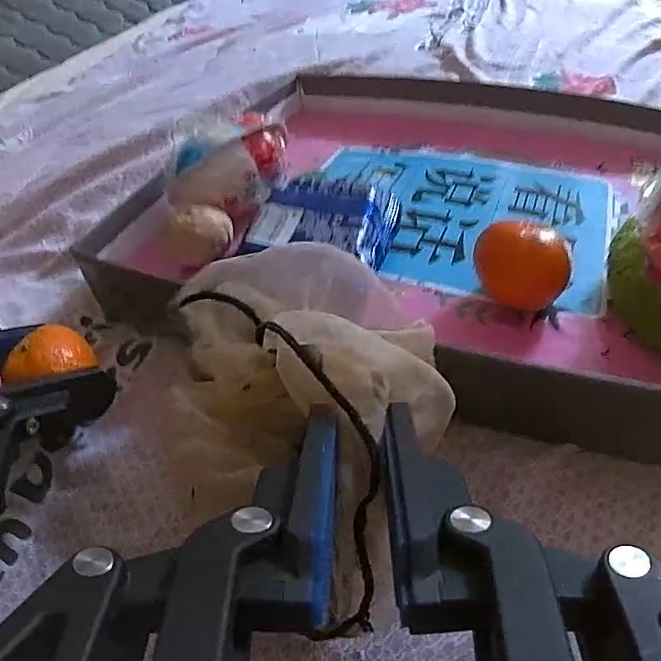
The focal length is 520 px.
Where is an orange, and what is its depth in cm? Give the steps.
Location: (524, 262)
Edge pixels: (511, 306), (532, 221)
Span in the image = √((532 − 511)² + (306 − 221)²) = 88 px
Real span ≈ 3.3 cm
Depth = focal length × real span / span in the image = 520 × 3.3 / 88 = 19.5 cm
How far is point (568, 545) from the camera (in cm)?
12.6
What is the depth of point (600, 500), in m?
0.136
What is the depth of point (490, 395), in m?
0.152
